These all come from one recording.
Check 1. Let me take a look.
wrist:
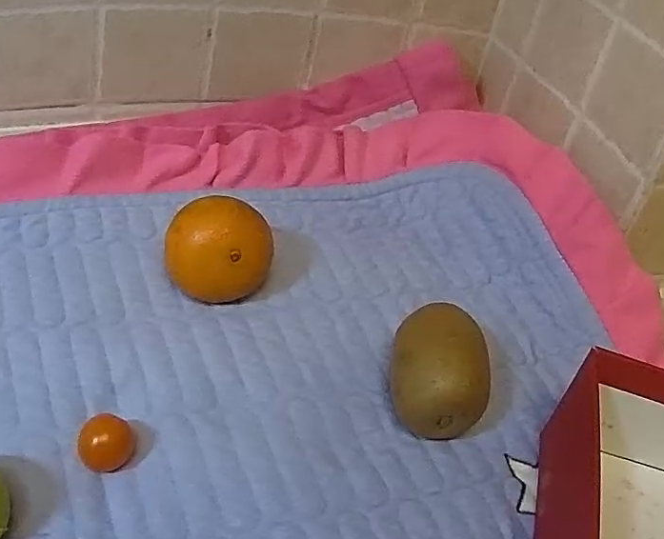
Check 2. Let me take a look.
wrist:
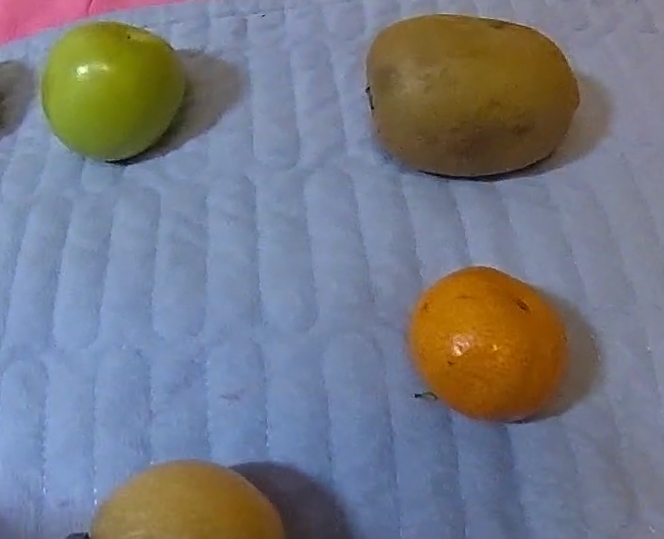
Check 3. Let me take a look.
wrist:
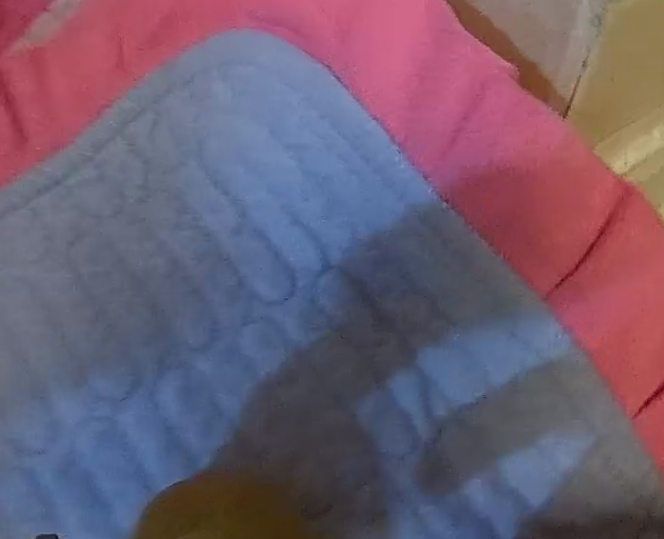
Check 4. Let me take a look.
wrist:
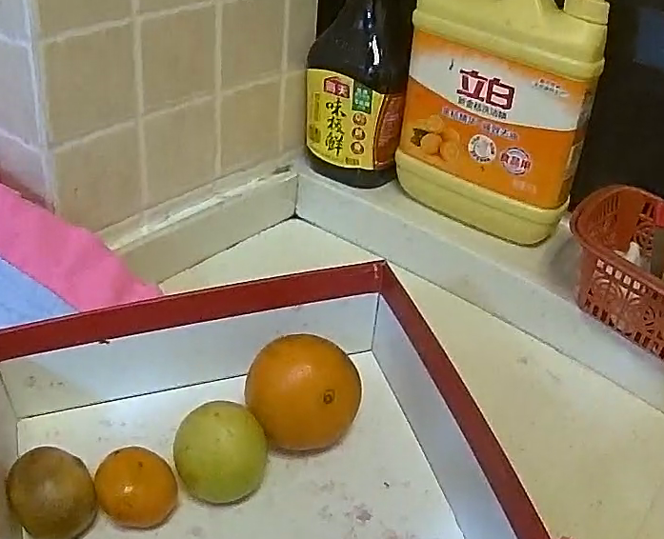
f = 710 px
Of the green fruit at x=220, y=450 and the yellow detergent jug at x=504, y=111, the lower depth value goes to the green fruit.
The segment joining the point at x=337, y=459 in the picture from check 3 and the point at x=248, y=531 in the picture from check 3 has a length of 5.1 cm.
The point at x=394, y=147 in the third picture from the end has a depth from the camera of 22.0 cm.
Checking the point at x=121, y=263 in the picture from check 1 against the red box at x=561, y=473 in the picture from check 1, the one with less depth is the red box at x=561, y=473 in the picture from check 1.
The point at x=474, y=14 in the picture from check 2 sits 27.0 cm from the camera.
